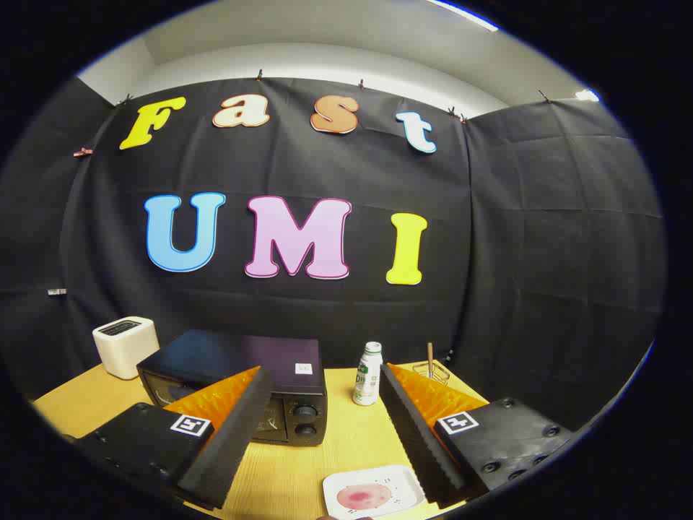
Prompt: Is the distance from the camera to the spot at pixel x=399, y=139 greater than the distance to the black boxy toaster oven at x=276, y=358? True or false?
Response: True

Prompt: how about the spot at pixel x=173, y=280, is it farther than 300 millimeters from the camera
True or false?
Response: True

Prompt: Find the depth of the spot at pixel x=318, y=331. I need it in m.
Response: Approx. 0.805 meters

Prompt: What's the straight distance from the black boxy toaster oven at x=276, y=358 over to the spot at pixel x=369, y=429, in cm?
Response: Approx. 27.4 centimeters

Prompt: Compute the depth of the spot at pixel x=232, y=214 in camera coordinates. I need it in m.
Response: Approx. 0.730 meters

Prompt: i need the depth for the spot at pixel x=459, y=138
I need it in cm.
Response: Approx. 102.7 centimeters

